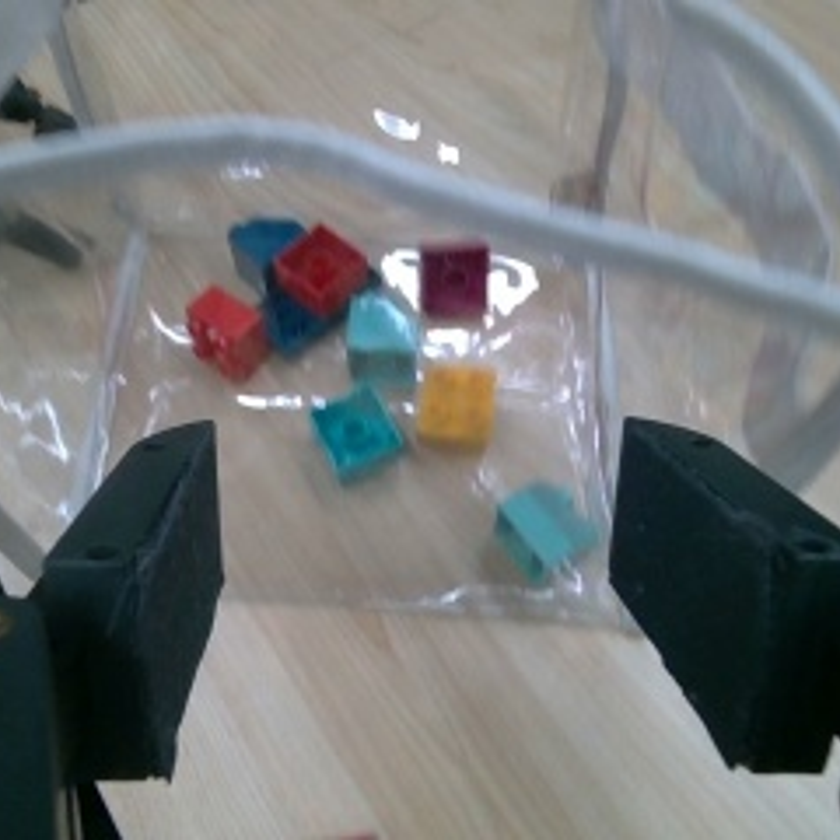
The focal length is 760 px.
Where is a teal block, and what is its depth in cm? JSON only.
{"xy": [547, 533], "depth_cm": 29.2}
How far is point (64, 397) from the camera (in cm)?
36.7
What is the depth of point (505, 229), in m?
0.14
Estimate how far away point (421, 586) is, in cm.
31.6
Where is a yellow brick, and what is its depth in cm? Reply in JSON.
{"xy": [460, 390], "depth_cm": 33.4}
